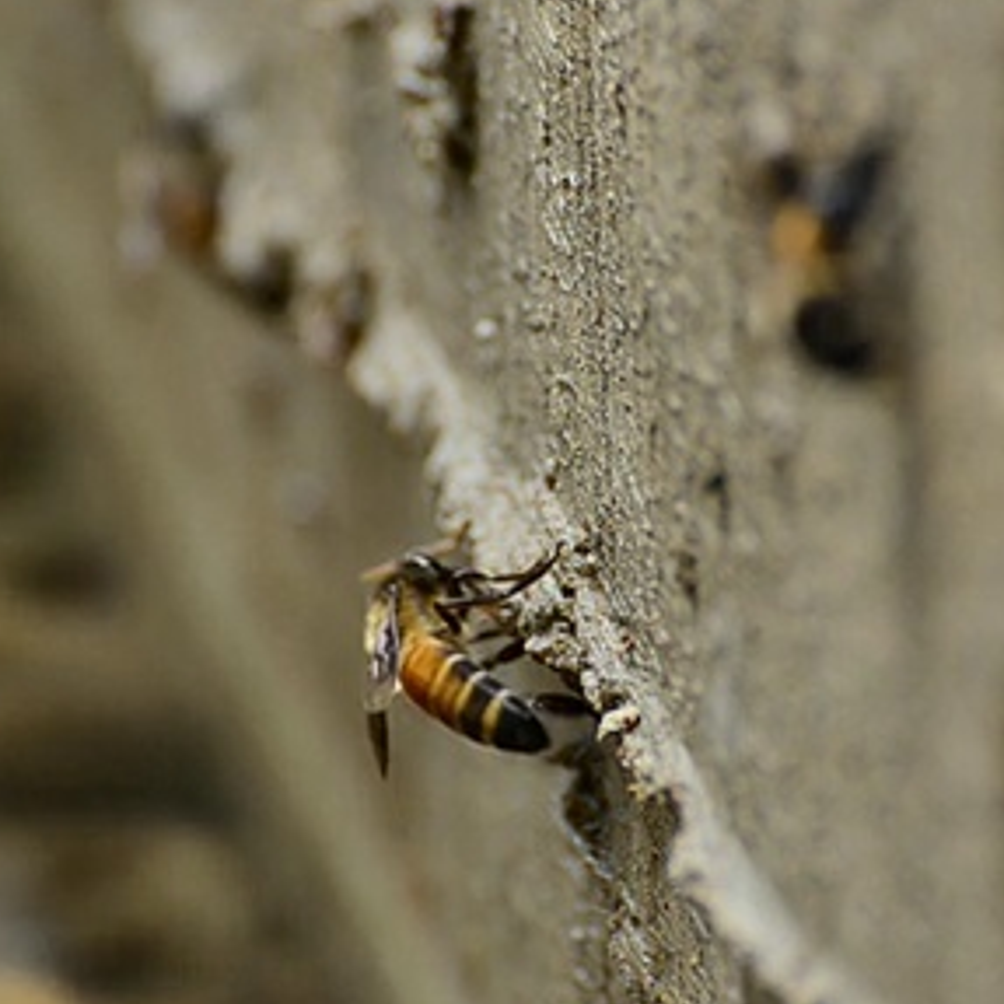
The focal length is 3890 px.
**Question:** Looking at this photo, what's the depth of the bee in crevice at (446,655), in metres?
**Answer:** 0.172 m.

